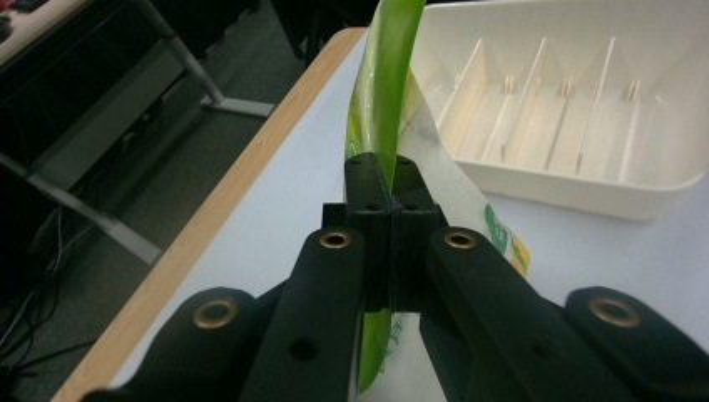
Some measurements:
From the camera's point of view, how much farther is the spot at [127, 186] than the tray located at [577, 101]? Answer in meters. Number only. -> 1.381
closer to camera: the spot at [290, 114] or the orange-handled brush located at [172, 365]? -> Orange-handled brush not visible.
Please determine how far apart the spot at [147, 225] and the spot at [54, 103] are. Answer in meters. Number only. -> 0.664
